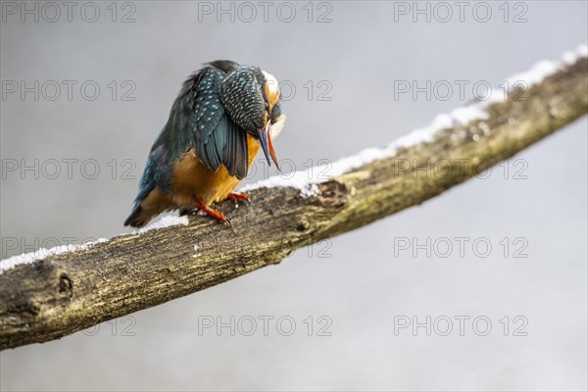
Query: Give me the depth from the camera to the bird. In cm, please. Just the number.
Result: 57.6
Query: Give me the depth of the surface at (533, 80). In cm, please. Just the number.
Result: 46.7
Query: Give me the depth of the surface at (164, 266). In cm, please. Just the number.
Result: 47.2
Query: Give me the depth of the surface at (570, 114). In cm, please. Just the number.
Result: 46.6
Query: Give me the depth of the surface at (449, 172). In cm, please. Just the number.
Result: 47.4
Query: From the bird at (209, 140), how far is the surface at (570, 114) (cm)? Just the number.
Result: 20.9
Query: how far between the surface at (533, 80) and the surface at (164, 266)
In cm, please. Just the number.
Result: 19.3
